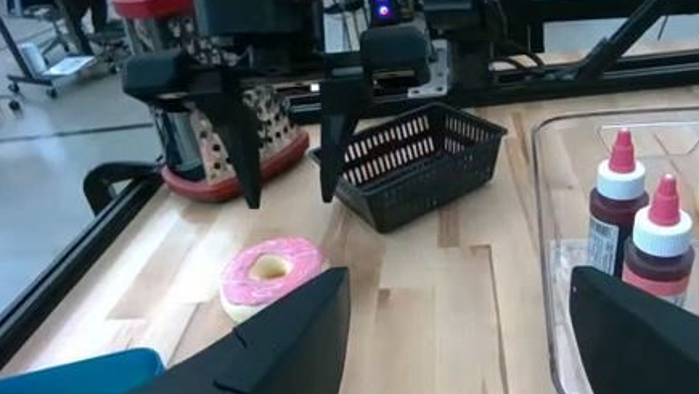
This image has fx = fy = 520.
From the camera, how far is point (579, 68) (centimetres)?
That's 59.8 centimetres.

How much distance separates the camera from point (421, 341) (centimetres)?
34.5 centimetres, roughly.

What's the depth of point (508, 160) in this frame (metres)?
I'd estimate 0.517 metres.

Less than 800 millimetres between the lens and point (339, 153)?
Yes

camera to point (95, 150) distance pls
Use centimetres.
Point (95, 150) sits about 315.9 centimetres away.

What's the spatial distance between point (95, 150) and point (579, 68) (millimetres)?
About 3080 millimetres, straight-line.

